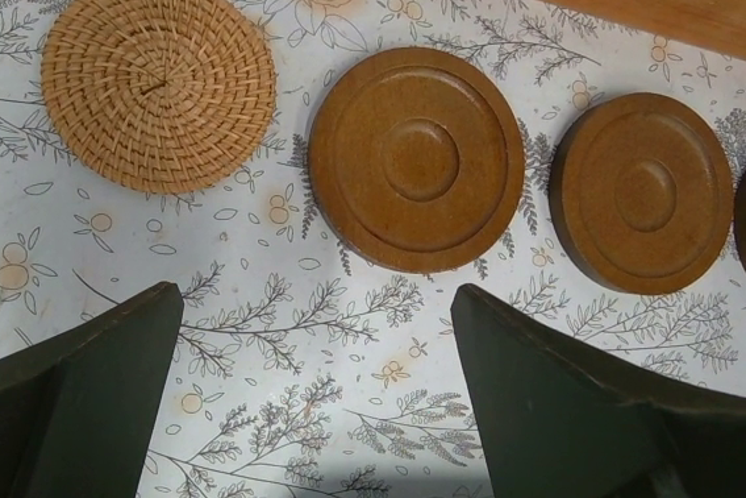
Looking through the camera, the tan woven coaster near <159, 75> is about 224 mm away.
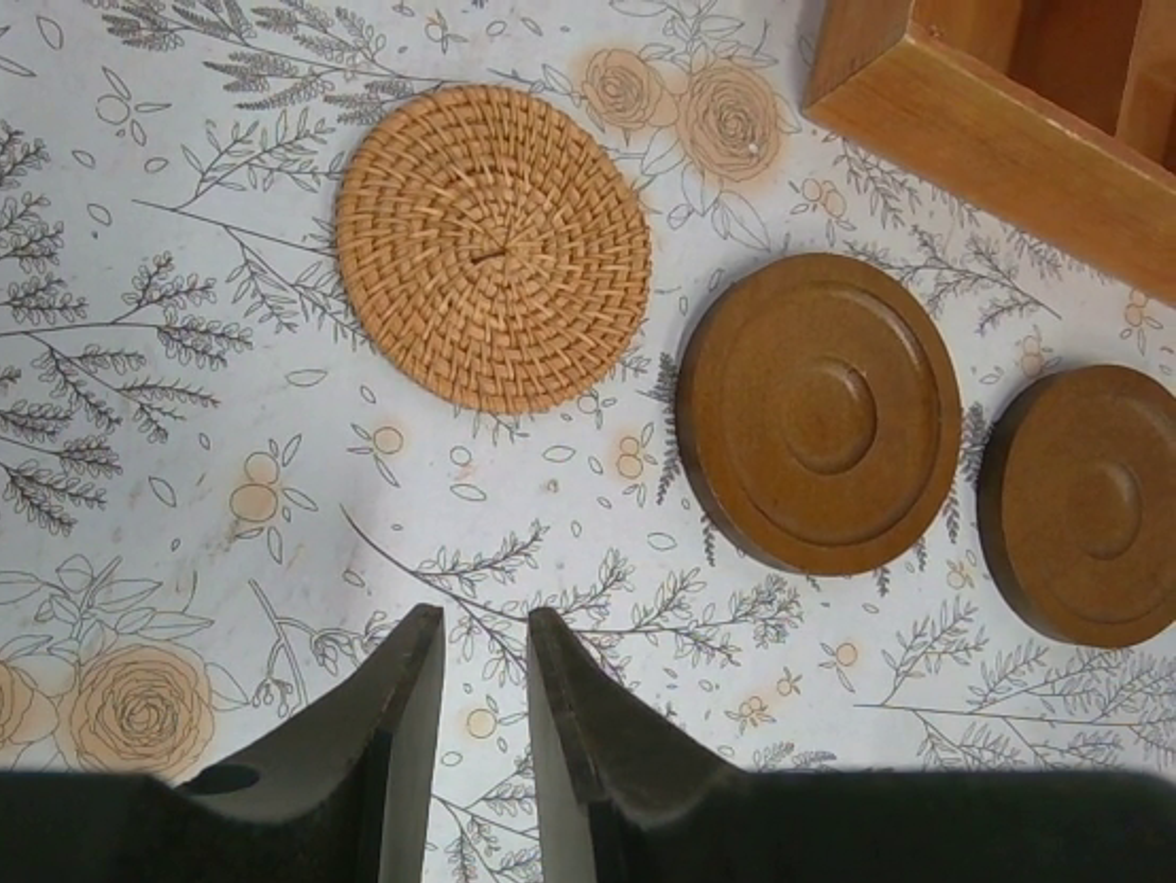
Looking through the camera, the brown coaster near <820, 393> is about 281 mm away.
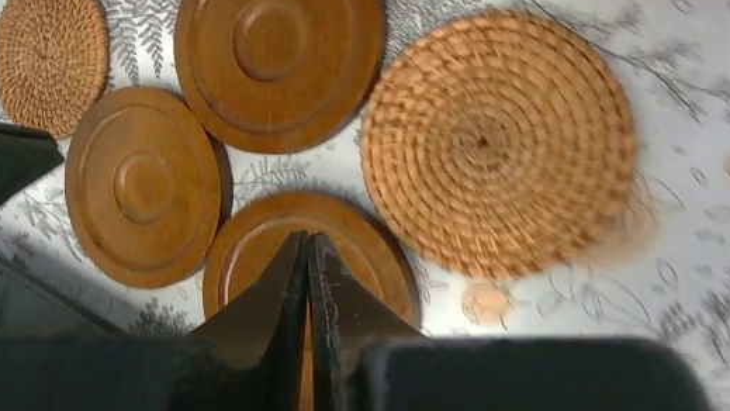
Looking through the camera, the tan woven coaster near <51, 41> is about 322 mm away.
